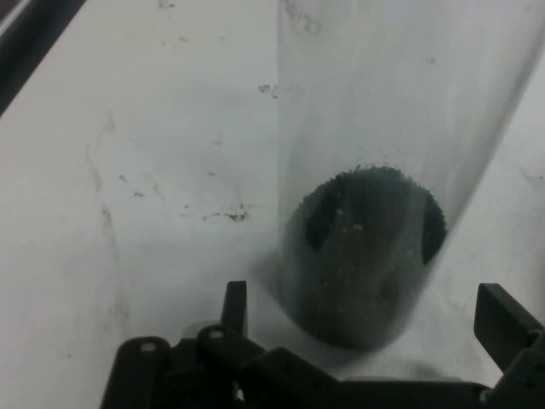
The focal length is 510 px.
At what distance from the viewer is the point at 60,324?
22.5 cm

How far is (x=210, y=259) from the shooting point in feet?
0.802

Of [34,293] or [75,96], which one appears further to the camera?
[75,96]

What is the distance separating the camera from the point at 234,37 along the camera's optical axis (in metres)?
0.355

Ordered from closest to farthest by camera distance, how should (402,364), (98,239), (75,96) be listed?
(402,364) < (98,239) < (75,96)

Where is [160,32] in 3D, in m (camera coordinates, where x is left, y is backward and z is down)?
(0.078, -0.359, -0.119)

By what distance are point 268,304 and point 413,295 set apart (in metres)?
0.063

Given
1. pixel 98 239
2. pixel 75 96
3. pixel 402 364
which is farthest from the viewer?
pixel 75 96

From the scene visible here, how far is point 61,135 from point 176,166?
0.240 feet

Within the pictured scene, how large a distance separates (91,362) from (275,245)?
0.311 feet

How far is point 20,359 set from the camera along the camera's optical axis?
21.5cm

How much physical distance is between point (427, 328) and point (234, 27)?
0.244m

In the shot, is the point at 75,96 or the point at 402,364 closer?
the point at 402,364

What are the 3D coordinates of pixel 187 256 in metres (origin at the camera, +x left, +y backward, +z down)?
(0.041, -0.246, 0.025)

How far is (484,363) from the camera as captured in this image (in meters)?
0.210

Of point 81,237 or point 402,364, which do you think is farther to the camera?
point 81,237

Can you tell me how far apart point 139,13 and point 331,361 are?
0.940ft

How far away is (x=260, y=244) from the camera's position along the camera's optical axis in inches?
9.81

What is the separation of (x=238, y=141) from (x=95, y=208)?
85mm

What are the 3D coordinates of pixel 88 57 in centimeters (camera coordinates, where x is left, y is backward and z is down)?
(12.2, -34.4, -9.7)

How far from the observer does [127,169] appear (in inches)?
11.06

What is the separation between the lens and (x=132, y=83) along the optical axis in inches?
12.85

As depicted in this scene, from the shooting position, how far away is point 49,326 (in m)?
0.224
